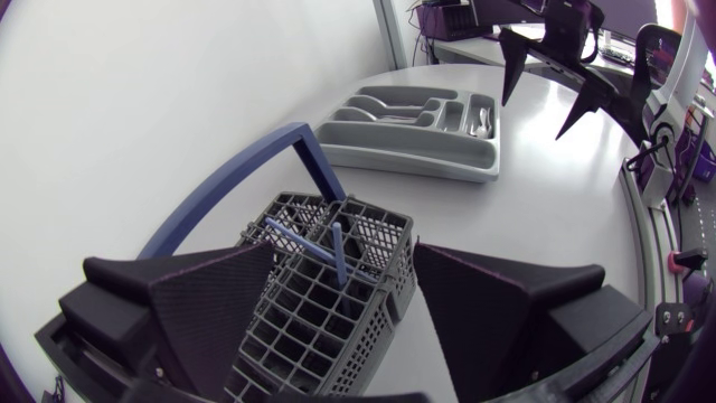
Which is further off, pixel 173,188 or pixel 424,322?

pixel 173,188

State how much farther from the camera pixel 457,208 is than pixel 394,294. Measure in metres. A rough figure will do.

0.14m

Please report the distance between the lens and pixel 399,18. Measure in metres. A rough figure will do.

1.17m

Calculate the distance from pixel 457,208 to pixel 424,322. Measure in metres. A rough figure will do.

0.17m

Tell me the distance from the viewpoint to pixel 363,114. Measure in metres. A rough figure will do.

0.54m

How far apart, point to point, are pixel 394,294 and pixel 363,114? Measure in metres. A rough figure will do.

0.42m

